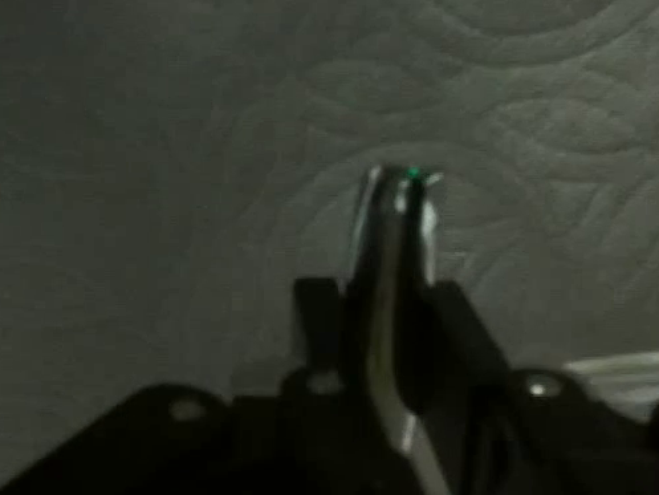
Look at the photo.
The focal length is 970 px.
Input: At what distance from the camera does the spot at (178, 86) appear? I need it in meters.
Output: 0.177 m
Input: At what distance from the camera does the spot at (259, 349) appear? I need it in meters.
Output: 0.205 m
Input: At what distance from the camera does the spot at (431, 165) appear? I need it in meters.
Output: 0.187 m
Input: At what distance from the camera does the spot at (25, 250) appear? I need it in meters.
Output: 0.191 m
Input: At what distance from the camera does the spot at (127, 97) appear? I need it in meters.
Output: 0.177 m
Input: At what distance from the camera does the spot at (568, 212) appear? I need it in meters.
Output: 0.192 m
